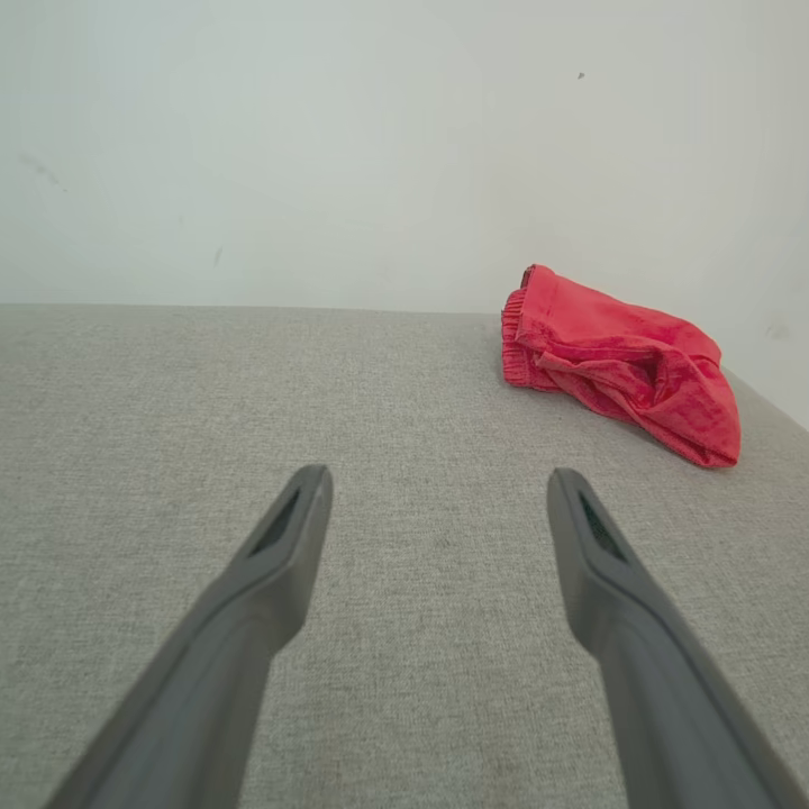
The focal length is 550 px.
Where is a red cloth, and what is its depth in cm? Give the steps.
Pixel: (594, 346)
Edge pixels: (503, 311), (737, 412)
Size in pixels = √((737 − 503)² + (412 − 311)²) = 255 px
Physical size ≈ 15.1 cm
Distance from the camera = focal length × physical size / size in pixels = 550 × 15.1 / 255 = 32.6 cm
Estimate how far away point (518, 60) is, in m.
0.55
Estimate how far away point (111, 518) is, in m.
0.22
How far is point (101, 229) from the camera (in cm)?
57.4
